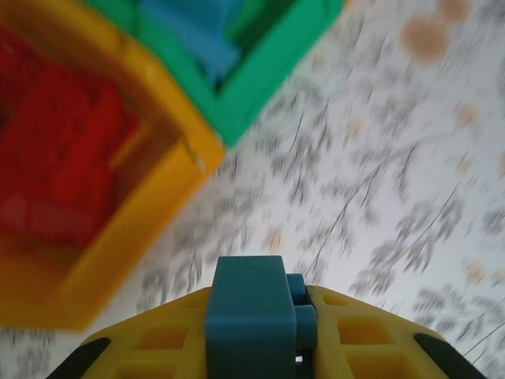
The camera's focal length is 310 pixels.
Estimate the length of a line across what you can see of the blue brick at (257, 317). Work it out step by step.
True span ≈ 1.9 cm
Edges: (204, 317), (296, 317)
Apparent span = 296 - 204 = 92 px
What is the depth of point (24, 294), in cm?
13.3
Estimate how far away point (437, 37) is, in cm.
23.7
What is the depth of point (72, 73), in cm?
15.2
